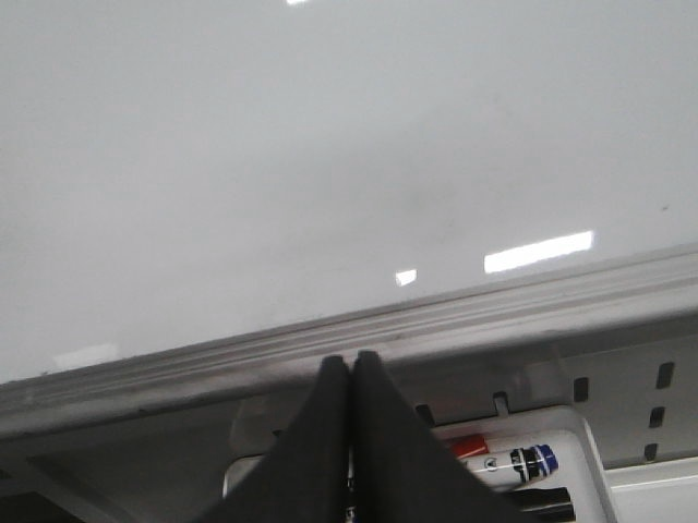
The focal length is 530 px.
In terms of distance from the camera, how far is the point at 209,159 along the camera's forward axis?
0.585 ft

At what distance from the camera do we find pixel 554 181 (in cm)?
15.8

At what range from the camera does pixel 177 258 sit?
0.596 feet

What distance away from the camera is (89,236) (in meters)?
0.187

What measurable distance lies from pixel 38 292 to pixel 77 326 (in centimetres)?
2.0

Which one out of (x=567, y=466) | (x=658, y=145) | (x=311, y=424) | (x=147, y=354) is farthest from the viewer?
(x=567, y=466)

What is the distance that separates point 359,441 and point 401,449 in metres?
0.015

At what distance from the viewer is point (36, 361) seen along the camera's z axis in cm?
19.5

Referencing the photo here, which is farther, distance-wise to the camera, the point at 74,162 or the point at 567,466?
the point at 567,466

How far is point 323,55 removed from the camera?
0.169m

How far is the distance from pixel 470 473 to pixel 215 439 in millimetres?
278

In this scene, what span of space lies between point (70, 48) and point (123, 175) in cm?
4.8

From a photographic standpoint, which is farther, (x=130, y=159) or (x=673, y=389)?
(x=673, y=389)

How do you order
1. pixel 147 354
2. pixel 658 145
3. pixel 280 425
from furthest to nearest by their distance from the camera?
pixel 280 425
pixel 147 354
pixel 658 145

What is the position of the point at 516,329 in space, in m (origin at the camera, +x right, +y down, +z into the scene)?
(0.048, 0.024, 0.158)

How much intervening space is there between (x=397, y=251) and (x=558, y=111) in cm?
6.3

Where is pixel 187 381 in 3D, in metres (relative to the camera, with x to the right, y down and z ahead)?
(-0.055, 0.043, 0.177)

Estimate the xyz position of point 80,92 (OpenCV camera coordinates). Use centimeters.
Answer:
(-9.4, -5.4, 18.6)

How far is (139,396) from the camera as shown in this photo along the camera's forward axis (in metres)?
0.179

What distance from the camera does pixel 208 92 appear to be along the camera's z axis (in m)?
0.177

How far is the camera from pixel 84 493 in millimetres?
326

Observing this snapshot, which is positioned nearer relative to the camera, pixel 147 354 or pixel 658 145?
pixel 658 145

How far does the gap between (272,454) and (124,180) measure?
137 millimetres
